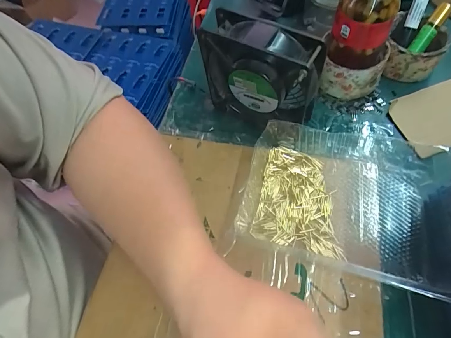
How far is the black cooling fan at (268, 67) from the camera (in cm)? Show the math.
Edges: (200, 50), (326, 50)
Physical span ≈ 13.7 cm
Span in pixels = 326 − 200 = 126 px
Focal length ≈ 300 px
Depth = focal length × physical span / span in pixels = 300 × 13.7 / 126 = 32.6 cm
